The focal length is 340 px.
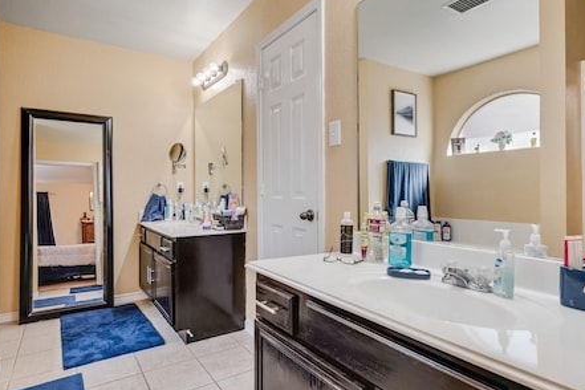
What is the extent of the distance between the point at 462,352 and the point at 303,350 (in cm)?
61

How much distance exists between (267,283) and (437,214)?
737mm

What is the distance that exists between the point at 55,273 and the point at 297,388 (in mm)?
2946

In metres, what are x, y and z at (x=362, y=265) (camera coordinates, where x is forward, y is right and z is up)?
(1.45, 0.29, -0.29)

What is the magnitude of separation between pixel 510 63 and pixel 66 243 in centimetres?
363

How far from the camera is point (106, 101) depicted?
3.39 metres

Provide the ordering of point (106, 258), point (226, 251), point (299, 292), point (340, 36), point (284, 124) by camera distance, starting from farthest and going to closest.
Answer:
point (106, 258)
point (226, 251)
point (284, 124)
point (340, 36)
point (299, 292)

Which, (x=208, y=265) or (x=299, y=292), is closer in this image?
(x=299, y=292)

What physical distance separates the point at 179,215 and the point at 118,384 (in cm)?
189

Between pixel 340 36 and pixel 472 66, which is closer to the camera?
pixel 472 66

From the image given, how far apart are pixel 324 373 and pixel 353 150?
3.56 feet

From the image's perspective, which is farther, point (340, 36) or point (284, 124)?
point (284, 124)

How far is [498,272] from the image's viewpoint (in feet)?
3.52

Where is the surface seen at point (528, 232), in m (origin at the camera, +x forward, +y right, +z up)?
(1.15, 0.77, -0.12)

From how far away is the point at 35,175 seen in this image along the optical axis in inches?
118

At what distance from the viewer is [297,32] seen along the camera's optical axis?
2.17m

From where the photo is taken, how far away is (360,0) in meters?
1.72

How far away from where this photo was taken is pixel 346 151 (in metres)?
1.84

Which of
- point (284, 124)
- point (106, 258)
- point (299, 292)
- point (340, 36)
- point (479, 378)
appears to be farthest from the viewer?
point (106, 258)

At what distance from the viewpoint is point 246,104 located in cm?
281

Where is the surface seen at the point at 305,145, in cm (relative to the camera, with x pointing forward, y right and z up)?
(213, 8, 31)

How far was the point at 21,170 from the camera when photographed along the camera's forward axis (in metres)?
2.98

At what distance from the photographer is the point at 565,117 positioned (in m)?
1.06
